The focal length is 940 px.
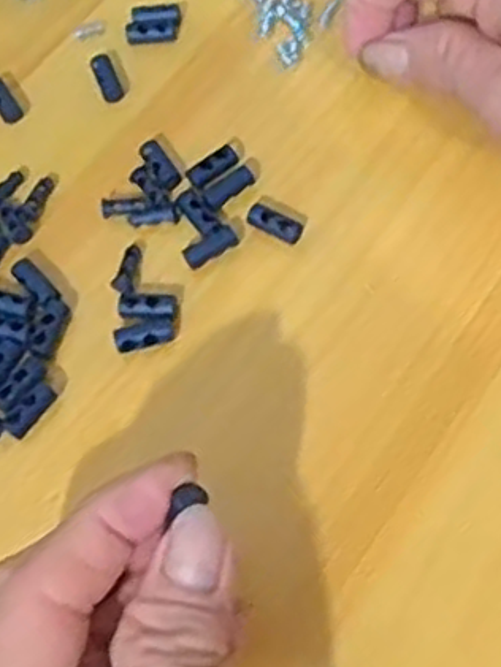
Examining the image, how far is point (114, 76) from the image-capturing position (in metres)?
0.34

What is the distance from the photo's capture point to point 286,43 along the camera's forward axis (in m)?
0.34

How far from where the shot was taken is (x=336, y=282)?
0.30 metres

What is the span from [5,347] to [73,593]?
113 mm

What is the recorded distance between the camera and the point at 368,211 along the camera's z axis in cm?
31.5

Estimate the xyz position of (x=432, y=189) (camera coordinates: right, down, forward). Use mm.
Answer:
(62, -49, 317)

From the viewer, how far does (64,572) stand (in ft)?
0.66

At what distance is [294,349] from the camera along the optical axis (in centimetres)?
29.3

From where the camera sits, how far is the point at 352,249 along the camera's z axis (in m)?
0.31

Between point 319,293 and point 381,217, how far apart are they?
0.04 metres

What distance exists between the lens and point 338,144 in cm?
32.7

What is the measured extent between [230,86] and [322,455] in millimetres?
144

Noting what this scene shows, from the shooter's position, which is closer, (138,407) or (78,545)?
(78,545)

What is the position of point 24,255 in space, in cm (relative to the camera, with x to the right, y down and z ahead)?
(-7.5, -2.6, 31.4)

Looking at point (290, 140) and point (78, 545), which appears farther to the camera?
point (290, 140)

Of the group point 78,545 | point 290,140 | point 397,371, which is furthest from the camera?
point 290,140

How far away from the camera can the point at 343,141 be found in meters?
0.33

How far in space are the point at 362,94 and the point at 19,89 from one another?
0.413 feet

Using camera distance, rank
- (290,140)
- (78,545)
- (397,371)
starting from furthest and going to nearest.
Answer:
(290,140)
(397,371)
(78,545)

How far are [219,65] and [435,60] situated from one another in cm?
8.1

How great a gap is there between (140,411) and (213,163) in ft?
0.29

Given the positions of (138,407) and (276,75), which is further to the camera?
(276,75)

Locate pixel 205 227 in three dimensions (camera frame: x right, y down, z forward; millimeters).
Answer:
(-15, -35, 311)
